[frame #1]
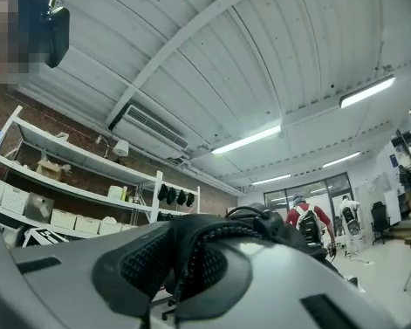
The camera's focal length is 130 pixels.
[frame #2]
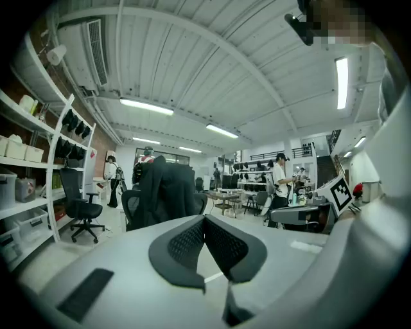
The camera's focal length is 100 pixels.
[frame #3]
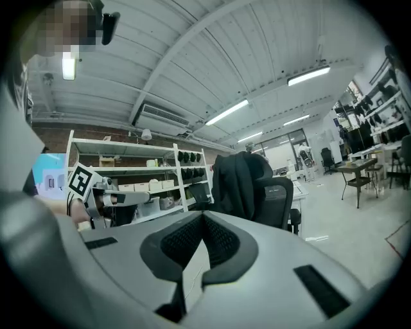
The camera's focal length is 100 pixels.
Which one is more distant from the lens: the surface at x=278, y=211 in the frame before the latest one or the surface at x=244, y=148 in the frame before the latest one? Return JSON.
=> {"estimate": "surface at x=244, y=148 in the frame before the latest one"}
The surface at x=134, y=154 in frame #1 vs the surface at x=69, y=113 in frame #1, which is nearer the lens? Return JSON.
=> {"estimate": "surface at x=69, y=113 in frame #1"}
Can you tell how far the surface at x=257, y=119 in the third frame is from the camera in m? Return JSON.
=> {"estimate_m": 3.5}
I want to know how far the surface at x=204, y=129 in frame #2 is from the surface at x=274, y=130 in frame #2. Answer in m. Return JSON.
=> {"estimate_m": 2.6}
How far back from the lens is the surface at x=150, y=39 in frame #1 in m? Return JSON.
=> {"estimate_m": 1.0}
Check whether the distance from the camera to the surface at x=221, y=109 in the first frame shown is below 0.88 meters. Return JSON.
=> {"estimate": false}
